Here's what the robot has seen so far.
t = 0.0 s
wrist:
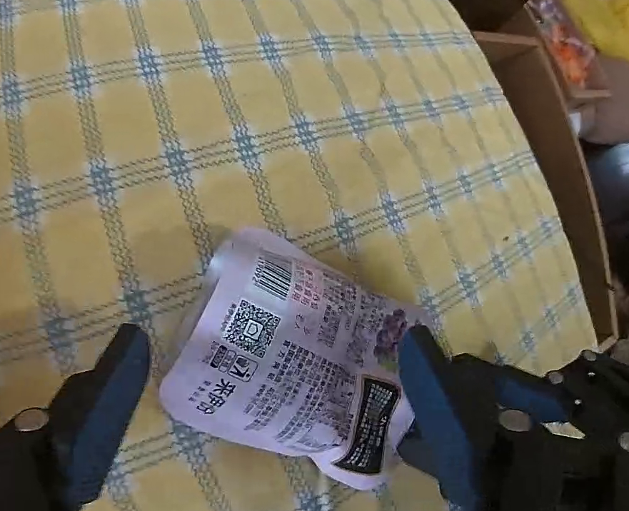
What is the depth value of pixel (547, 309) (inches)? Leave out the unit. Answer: 9.5
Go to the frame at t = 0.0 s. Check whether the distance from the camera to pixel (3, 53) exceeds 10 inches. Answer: no
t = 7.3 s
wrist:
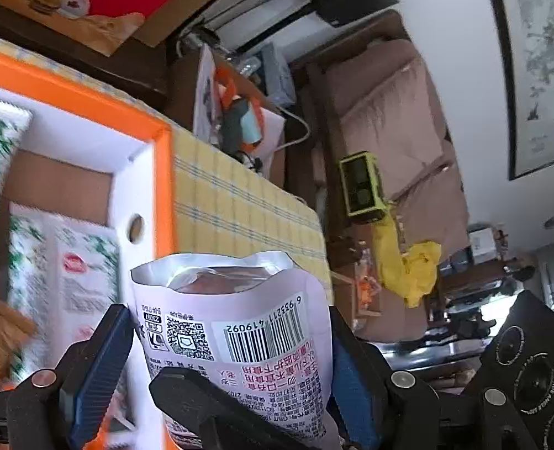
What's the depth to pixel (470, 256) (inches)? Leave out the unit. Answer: 111.1
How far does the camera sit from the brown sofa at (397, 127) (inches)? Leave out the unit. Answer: 41.4
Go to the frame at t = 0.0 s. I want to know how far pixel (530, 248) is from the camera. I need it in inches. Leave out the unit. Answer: 9.6
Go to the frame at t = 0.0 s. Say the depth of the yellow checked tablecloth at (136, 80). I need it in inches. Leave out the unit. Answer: 6.3
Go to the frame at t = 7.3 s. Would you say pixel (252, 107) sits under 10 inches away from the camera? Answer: no
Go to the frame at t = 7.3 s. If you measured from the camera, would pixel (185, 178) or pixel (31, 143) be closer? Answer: pixel (31, 143)
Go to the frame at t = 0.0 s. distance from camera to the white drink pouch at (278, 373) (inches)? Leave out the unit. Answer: 5.3
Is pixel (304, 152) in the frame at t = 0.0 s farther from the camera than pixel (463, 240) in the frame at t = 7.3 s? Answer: no
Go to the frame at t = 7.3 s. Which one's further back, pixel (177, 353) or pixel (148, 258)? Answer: pixel (148, 258)
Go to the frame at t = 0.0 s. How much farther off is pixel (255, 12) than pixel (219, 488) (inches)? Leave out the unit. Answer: 2.3
